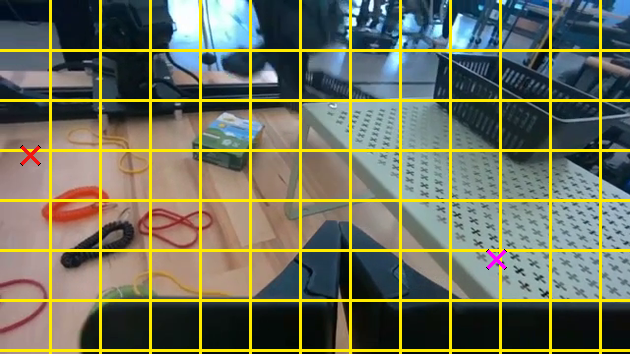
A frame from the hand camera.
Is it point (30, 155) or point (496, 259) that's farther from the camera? point (30, 155)
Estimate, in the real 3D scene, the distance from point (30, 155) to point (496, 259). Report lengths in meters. 0.516
